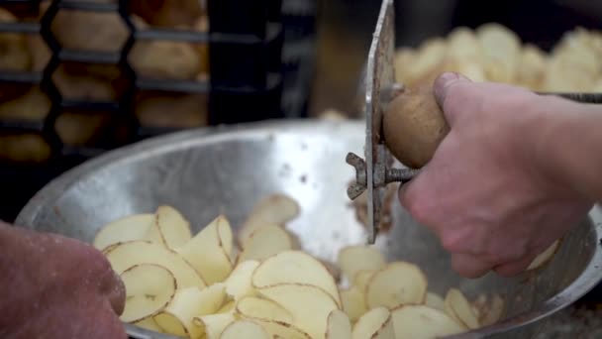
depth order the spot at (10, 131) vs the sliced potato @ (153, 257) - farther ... spot at (10, 131)
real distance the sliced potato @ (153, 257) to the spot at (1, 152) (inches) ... 13
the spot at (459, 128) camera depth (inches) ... 28
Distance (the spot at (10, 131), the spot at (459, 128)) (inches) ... 20
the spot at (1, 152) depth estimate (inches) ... 44
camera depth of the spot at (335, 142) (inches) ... 41
